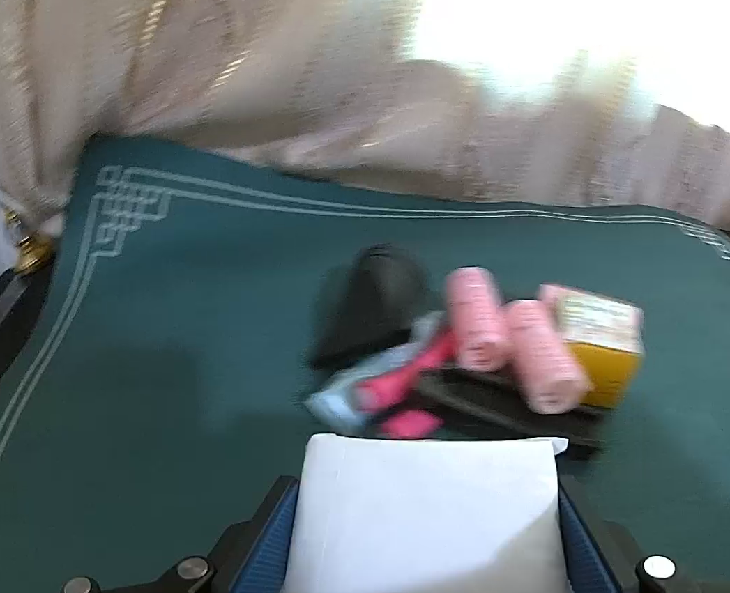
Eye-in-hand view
So which is further, the yellow box seen at <603, 332> or point <274, 550>?
=> The yellow box seen at <603, 332>
So which is further, point <245, 541> or point <429, 262>?
=> Point <429, 262>
So which is further, point <694, 390> or point <459, 35>?
=> Point <459, 35>
So which is further, point <192, 255> or point <312, 572>?
=> Point <192, 255>
What is the true 3D distance from the yellow box seen at <603, 332> to point <694, 390>?
=> 10.4cm
